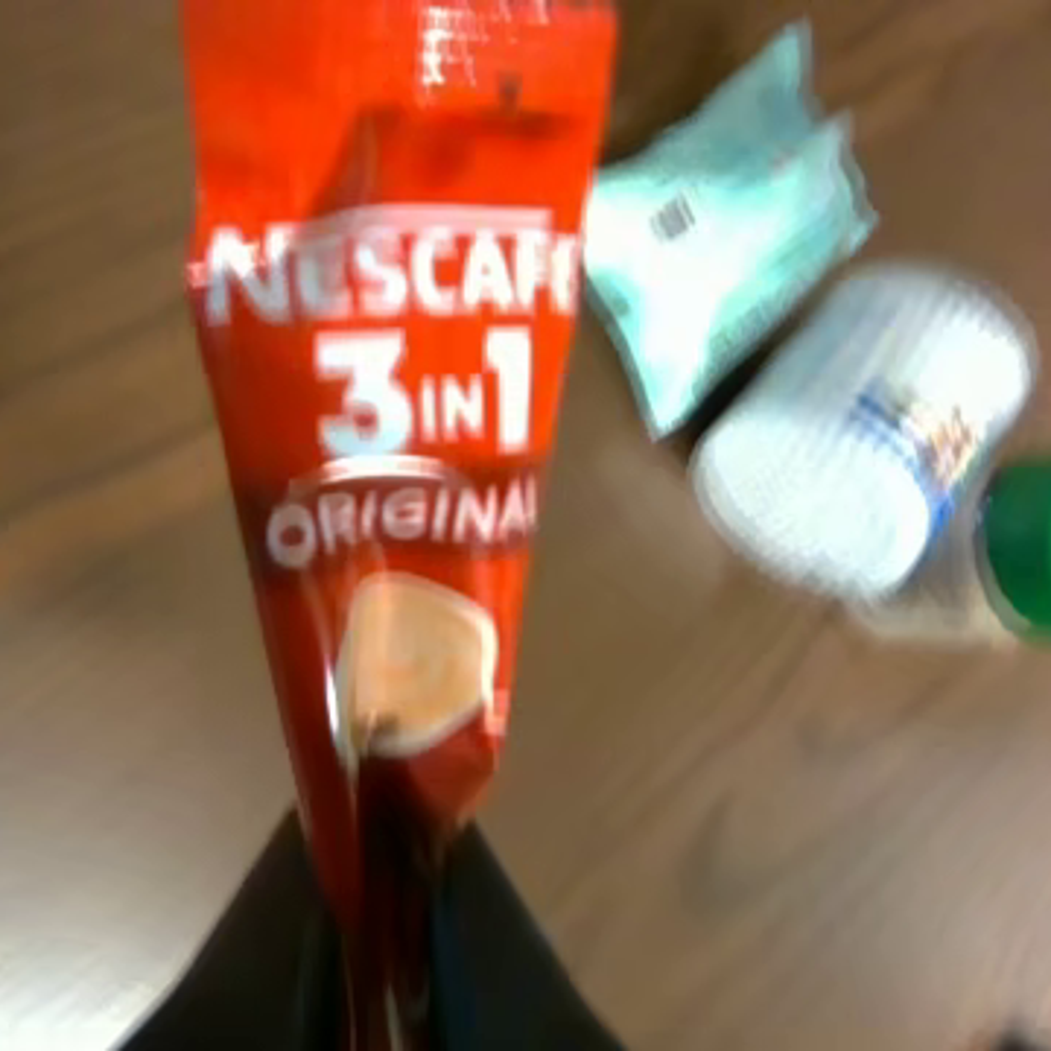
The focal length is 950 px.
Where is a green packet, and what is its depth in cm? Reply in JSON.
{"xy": [728, 214], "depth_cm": 30.9}
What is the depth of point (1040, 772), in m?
0.449
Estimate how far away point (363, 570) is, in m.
0.062
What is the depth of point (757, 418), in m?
0.293
